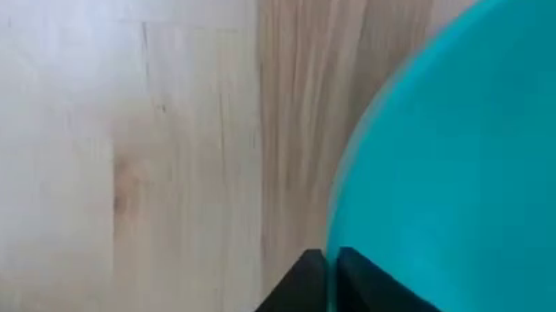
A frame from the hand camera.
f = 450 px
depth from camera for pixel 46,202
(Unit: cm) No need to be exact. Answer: around 17 cm
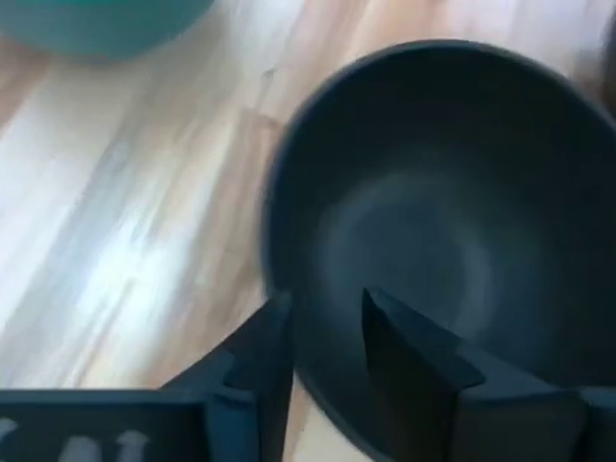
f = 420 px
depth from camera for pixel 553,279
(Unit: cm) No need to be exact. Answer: around 20 cm
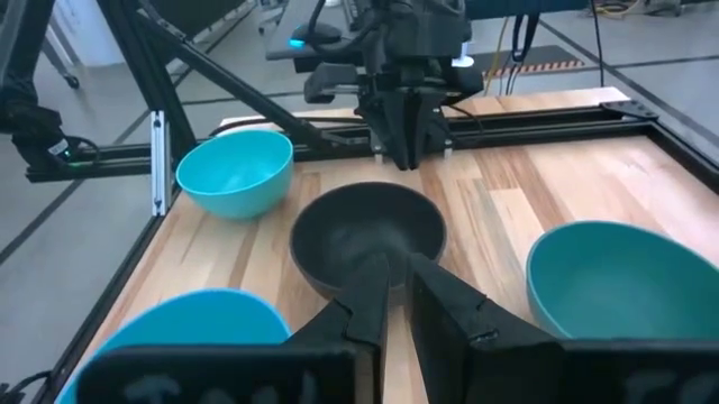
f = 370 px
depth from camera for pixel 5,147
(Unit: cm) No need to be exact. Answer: around 256 cm
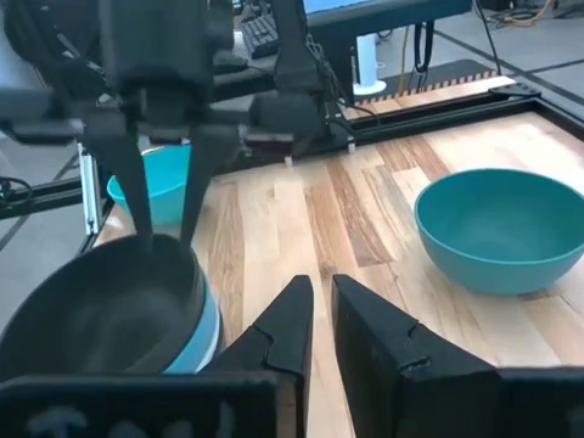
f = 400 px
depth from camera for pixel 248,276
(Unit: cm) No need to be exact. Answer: around 46 cm
